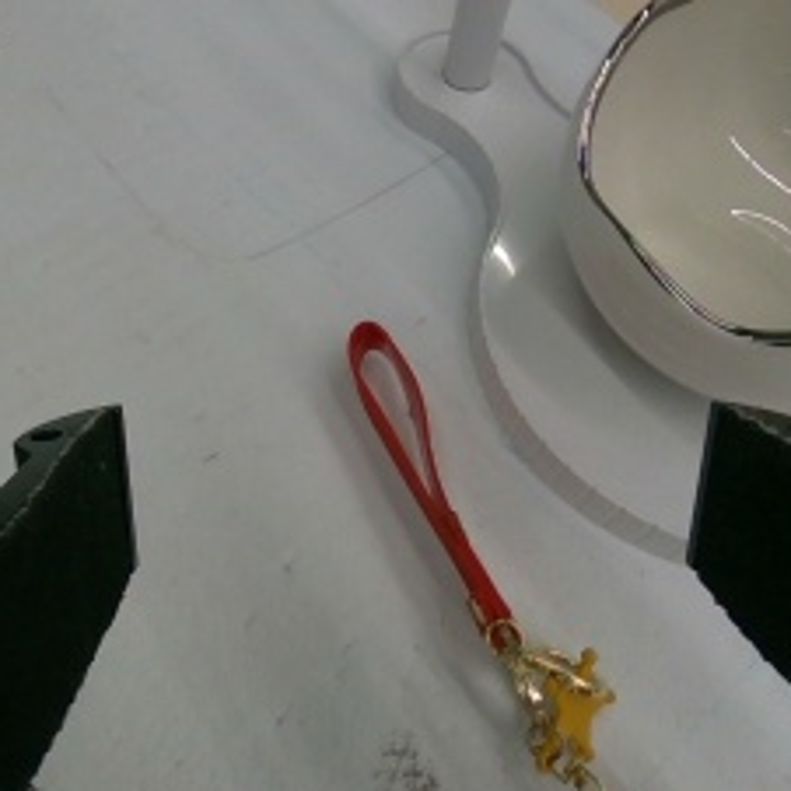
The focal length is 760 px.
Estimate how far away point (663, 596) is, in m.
0.224
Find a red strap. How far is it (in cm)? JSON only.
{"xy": [372, 341], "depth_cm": 25.0}
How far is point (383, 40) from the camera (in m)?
0.331
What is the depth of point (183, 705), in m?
0.201
